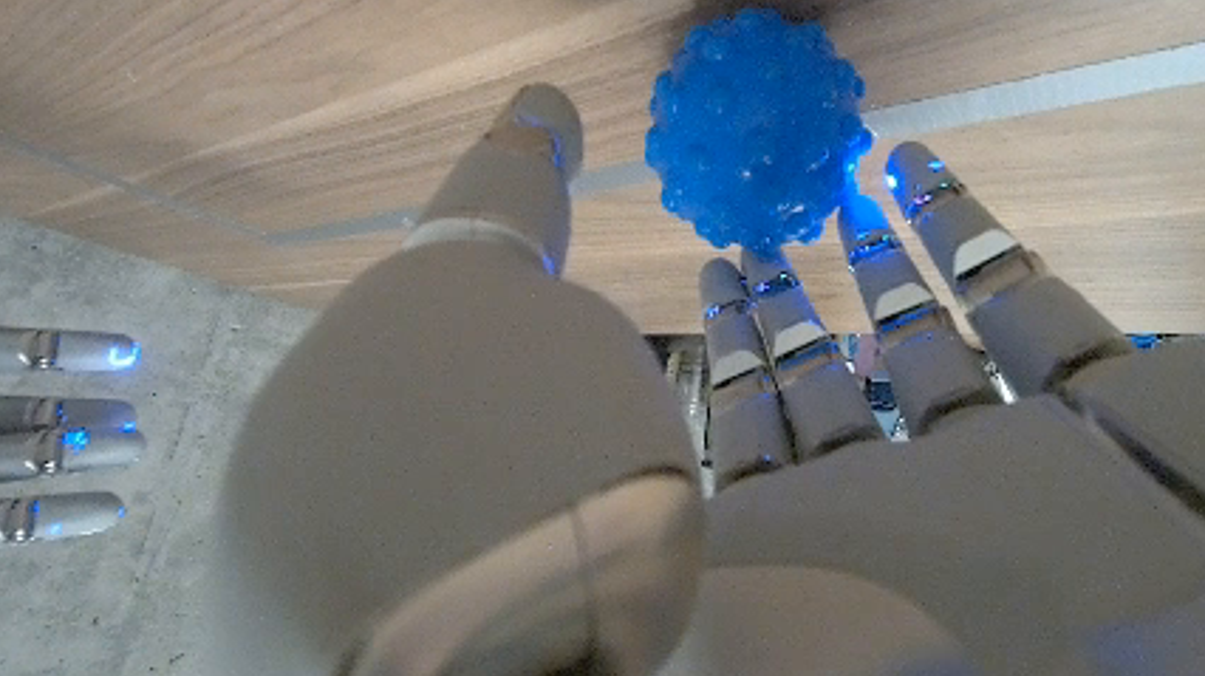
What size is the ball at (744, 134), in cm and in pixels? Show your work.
Real span ≈ 6.2 cm
Opposite edges: (647, 149), (865, 117)
Span in pixels = sqrt((865 - 647)^2 + (149 - 117)^2) = 220 px
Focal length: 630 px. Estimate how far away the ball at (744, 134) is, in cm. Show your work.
Distance = focal length * real span / span in pixels = 630 * 6.2 / 220 = 17.8 cm
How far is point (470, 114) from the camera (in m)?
0.273
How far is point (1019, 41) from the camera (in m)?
0.187
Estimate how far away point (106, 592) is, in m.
0.602
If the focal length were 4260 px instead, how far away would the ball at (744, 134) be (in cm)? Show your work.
Distance = focal length * real span / span in pixels = 4260 * 6.2 / 220 = 120.1 cm
